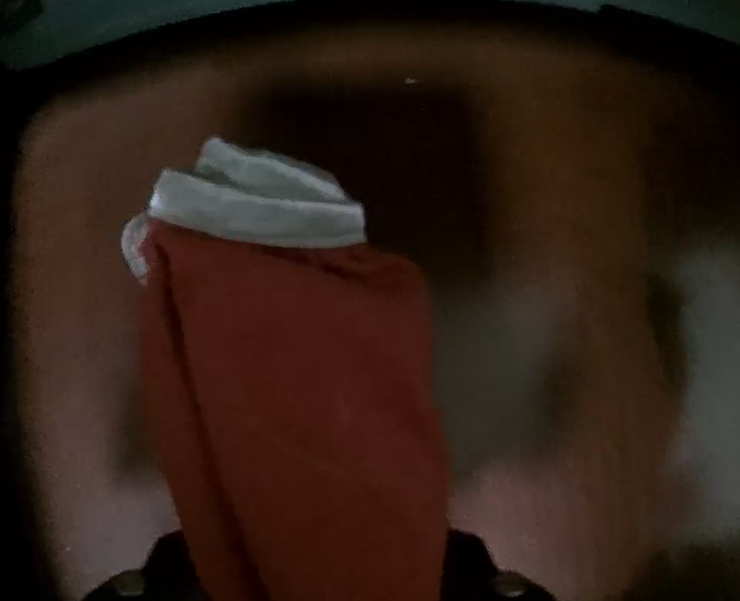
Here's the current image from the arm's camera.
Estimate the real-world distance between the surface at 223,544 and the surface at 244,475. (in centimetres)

Around 1.5 cm.

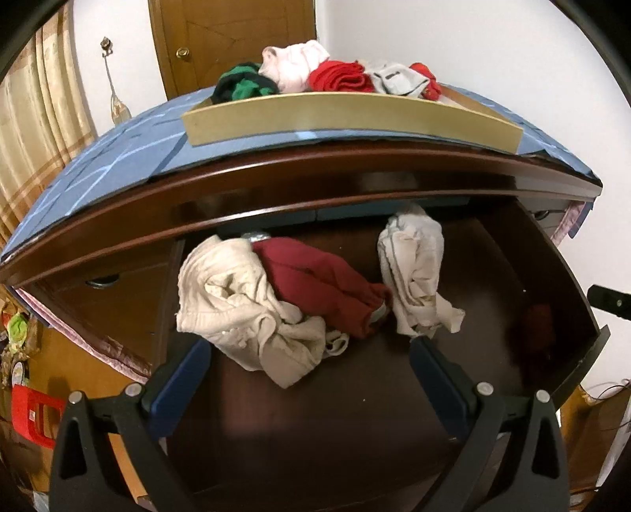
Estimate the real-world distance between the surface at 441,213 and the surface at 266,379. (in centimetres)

Around 32.4 cm.

